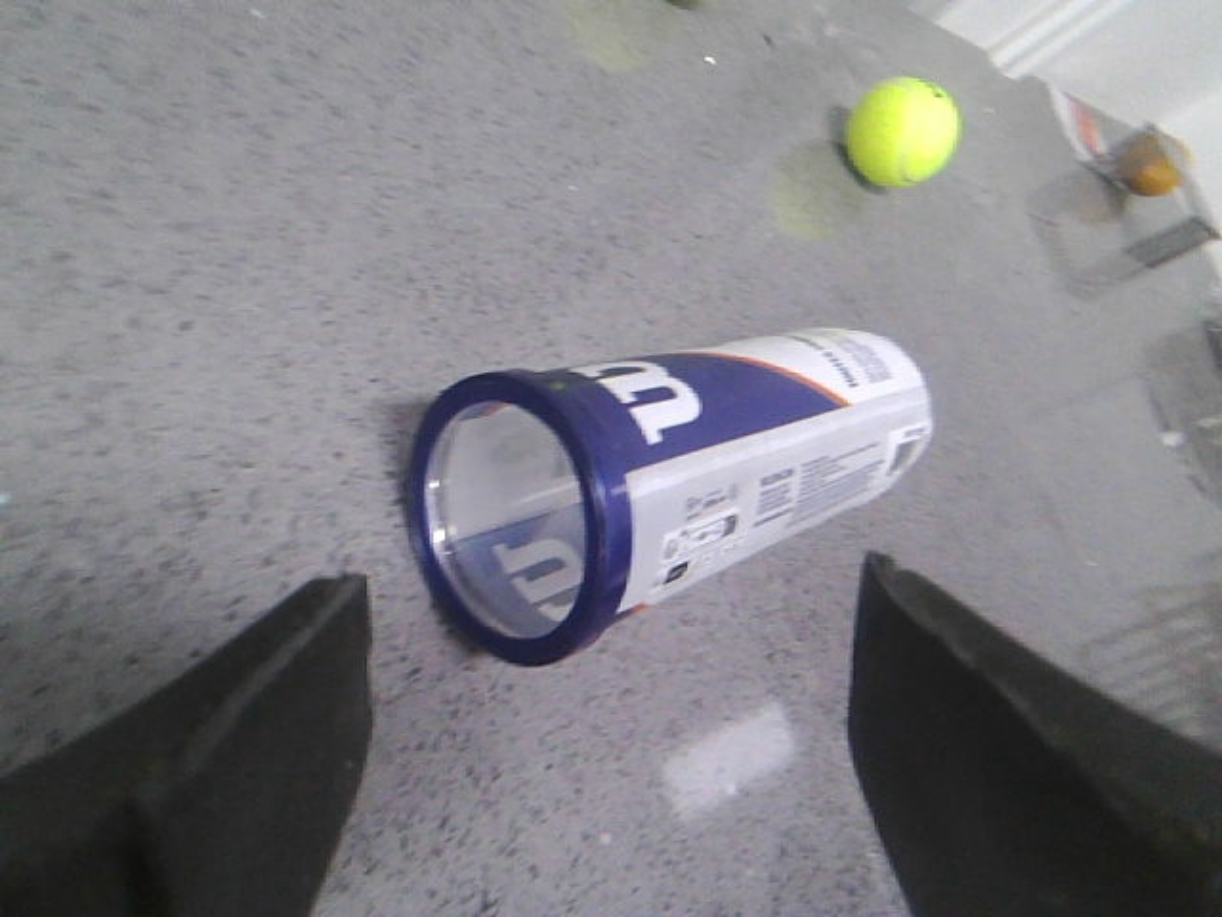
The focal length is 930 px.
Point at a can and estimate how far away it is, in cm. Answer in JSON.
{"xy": [516, 514], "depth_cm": 30.1}
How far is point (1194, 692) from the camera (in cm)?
63.1
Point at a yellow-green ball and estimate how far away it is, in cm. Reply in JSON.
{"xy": [902, 134], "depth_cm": 56.6}
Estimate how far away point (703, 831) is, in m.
0.303
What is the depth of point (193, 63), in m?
0.292
